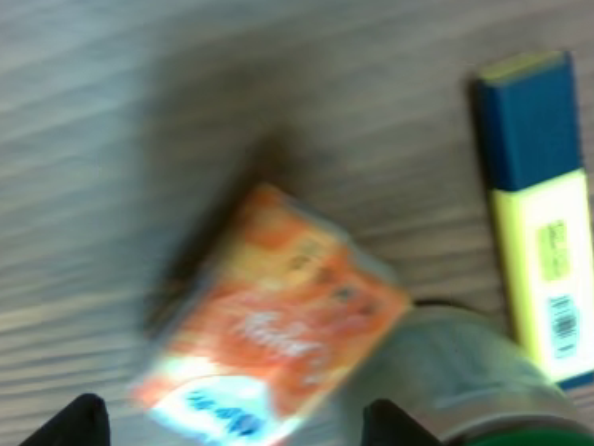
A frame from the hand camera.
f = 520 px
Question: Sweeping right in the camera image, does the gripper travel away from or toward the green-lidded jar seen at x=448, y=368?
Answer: toward

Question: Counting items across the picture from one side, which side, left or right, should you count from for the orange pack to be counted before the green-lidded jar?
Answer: left

